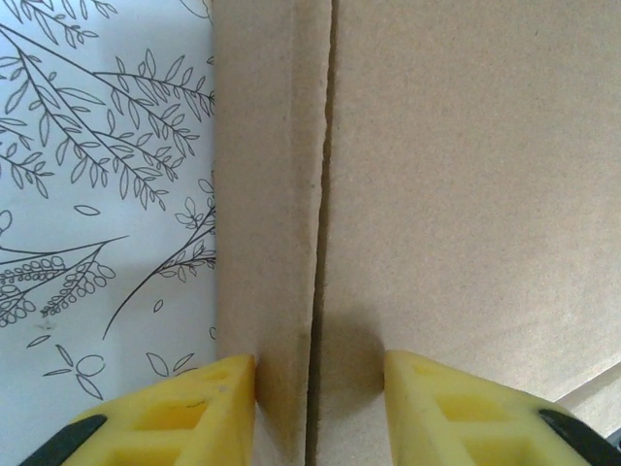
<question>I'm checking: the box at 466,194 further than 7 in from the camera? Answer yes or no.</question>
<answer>No</answer>
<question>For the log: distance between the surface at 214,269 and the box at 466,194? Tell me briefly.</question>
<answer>It's about 3.2 in.</answer>
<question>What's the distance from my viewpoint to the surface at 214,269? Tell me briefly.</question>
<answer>Looks like 4.7 in.</answer>
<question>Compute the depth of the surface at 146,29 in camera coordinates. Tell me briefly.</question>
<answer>About 3.9 in from the camera.</answer>
